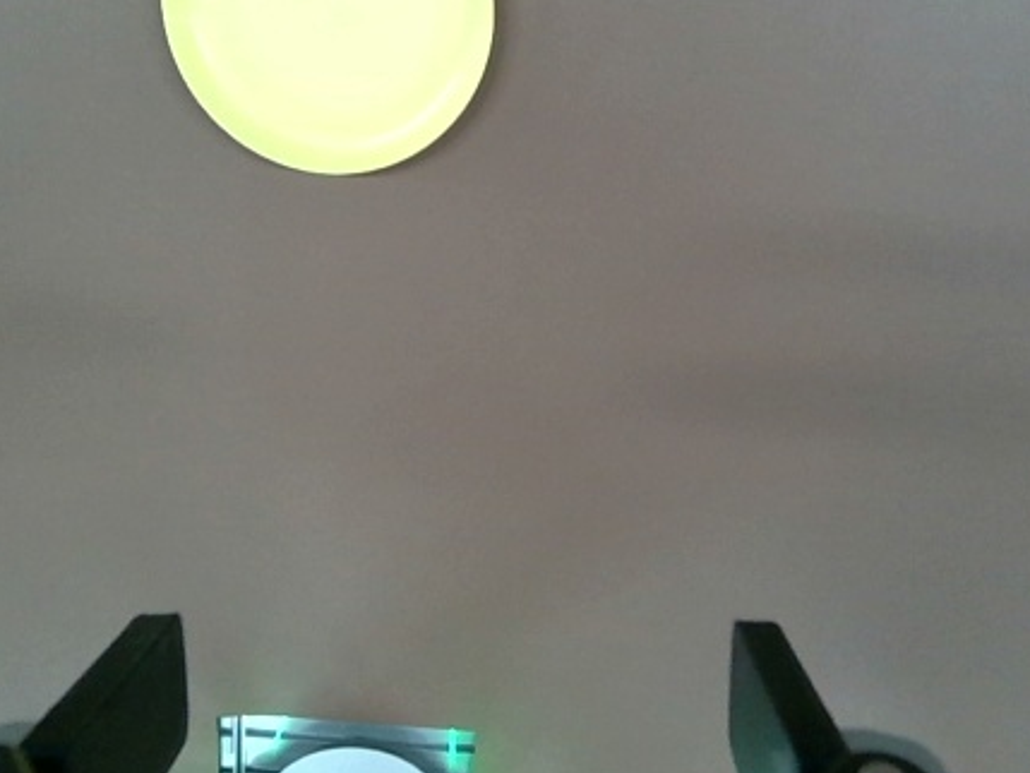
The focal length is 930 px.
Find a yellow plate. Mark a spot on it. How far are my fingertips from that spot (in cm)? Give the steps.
Where the fingertips would meet: at (468, 644), depth ≈ 16.4 cm
Yellow plate: at (327, 13), depth ≈ 53.3 cm
Forward = object depth - fingertip depth = 53.3 - 16.4 = 36.9 cm
Right of the fingertips ≈ -10.5 cm
Down from the fingertips ≈ -22.8 cm
Straight-line distance = √(forward² + right² + down²) = √(36.9² + (-10.5)² + (-22.8)²) = 44.6 cm
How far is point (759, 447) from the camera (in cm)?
63.8
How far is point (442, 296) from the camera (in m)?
0.596
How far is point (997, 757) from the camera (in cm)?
74.0
